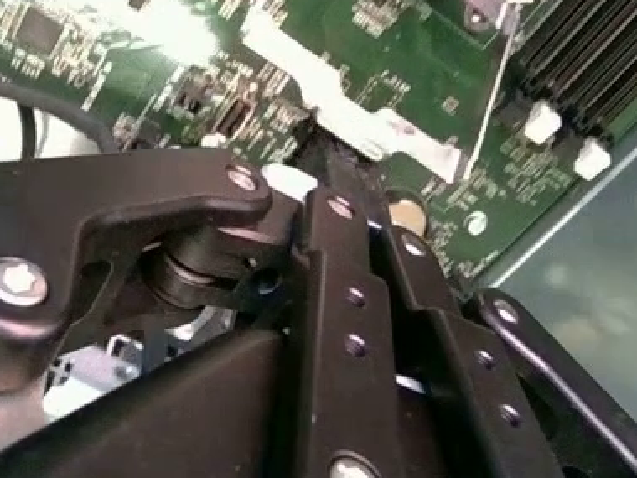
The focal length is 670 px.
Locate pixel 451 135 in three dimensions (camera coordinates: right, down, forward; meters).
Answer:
(0.041, -0.032, 0.207)

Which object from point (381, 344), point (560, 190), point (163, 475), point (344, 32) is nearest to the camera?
point (163, 475)

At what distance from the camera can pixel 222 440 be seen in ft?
0.237

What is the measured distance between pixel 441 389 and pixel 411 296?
2.3 centimetres

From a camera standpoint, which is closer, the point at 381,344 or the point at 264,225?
the point at 381,344

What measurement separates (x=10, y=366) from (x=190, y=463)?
0.86 inches

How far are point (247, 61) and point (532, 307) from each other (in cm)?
11.6

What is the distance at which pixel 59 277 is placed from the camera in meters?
0.076

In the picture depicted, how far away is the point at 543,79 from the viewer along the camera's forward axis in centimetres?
19.2

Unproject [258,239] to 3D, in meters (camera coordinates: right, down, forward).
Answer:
(-0.011, 0.000, 0.119)

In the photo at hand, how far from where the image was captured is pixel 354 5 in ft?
0.601

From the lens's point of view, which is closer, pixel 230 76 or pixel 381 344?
pixel 381 344

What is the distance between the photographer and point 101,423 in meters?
0.066

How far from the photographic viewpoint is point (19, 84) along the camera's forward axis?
0.626 feet

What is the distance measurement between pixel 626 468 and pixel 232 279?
6.9 centimetres

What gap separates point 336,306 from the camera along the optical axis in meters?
0.094

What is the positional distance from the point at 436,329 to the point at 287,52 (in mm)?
112

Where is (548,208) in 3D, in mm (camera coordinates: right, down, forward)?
(76, -10, 224)

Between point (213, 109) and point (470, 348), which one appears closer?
point (470, 348)

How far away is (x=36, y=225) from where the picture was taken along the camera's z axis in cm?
8.1

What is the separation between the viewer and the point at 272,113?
0.200 metres

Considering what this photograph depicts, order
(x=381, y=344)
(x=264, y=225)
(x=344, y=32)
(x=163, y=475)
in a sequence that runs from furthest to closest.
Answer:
(x=344, y=32) → (x=264, y=225) → (x=381, y=344) → (x=163, y=475)
